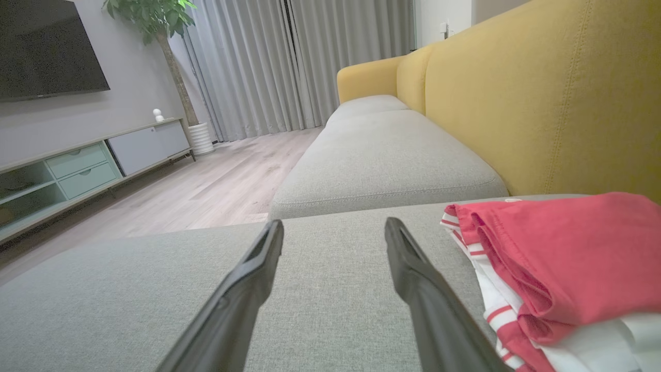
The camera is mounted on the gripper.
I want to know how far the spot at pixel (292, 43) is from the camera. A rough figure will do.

about 323cm

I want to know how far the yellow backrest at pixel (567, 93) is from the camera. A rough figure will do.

about 41cm

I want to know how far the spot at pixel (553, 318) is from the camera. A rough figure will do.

about 15cm

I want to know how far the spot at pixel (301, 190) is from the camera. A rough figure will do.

about 62cm

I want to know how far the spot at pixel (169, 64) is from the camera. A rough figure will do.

about 283cm

